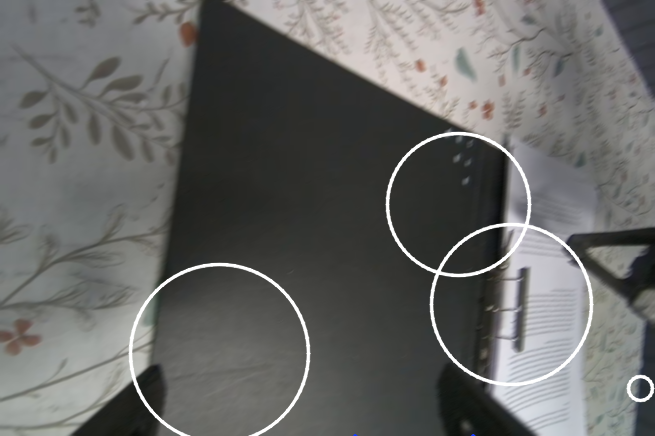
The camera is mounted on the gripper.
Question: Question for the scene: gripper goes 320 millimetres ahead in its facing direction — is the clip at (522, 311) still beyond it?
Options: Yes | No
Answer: No

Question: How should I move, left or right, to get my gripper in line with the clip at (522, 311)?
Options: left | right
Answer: right

